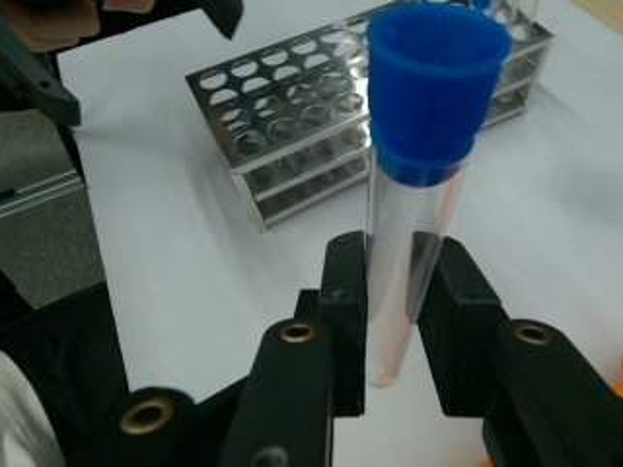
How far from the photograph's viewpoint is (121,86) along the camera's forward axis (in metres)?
0.432

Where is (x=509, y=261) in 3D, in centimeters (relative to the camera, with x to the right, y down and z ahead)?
(13.4, 1.9, 27.6)

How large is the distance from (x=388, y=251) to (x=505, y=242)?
0.251 meters

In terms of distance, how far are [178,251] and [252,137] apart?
10.8 cm

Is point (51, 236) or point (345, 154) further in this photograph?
point (51, 236)

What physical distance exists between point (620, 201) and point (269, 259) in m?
0.257

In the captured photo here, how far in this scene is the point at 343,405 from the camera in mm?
78

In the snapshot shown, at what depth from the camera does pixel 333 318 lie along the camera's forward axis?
2.87 inches

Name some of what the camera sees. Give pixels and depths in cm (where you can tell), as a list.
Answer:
- blue cap (437, 92): 3.7 cm
- white table (620, 164): 30.3 cm
- metal rack (345, 107): 27.2 cm
- clear test tube (400, 283)

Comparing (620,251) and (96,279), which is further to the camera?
(96,279)

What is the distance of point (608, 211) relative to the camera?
0.285 metres

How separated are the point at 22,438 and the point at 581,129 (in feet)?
1.660

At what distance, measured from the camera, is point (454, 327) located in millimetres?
73

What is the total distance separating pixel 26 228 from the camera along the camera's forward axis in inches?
50.42

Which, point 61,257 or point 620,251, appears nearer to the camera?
point 620,251

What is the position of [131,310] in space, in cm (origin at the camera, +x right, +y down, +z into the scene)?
(-12.2, 5.3, 29.9)

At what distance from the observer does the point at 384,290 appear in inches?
2.95

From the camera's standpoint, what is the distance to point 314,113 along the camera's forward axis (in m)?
0.275
